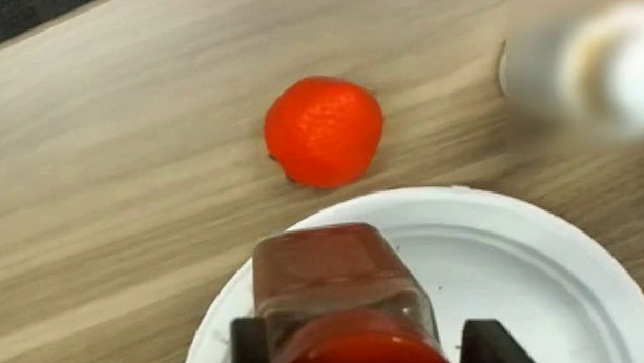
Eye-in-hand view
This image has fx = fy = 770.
(1) Report the depth value at the point at (245,302).
Options: 33.0 cm | 22.6 cm
Solution: 33.0 cm
(2) Let me check the distance from the point at (245,302) to the point at (566,87).
Options: 15.3 cm | 25.0 cm
Solution: 15.3 cm
(3) Does the point at (567,185) sit beyond the 70 cm mark from the camera?
Options: Yes | No
Solution: No
(4) Is the point at (566,87) nearer than 11 cm to the camera or not?
Options: Yes | No
Solution: No
(5) How far does the point at (547,138) lie from the point of view of this shot?
Options: 9.0 cm | 34.3 cm | 66.9 cm | 17.5 cm
Solution: 34.3 cm
